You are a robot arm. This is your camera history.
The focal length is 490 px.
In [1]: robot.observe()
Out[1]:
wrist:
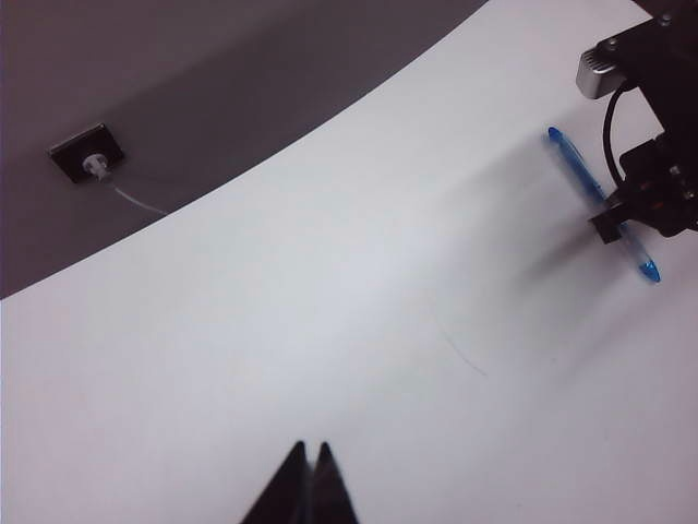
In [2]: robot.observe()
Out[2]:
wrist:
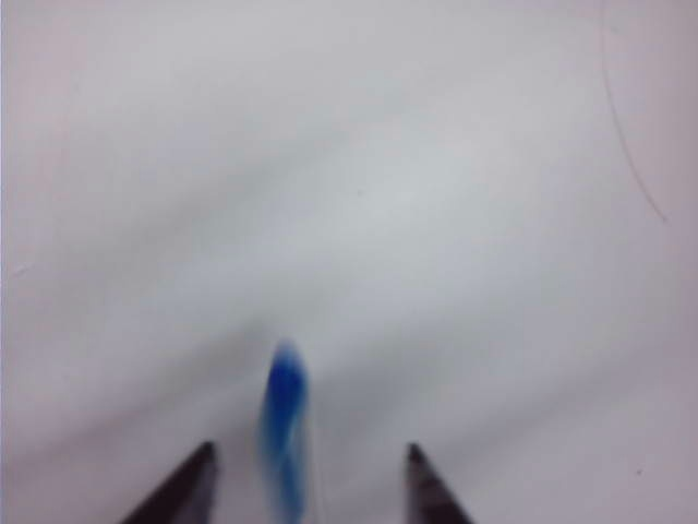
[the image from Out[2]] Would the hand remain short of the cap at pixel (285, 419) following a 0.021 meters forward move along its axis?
yes
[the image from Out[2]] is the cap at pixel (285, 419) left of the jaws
yes
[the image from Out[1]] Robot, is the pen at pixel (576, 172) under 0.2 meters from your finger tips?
no
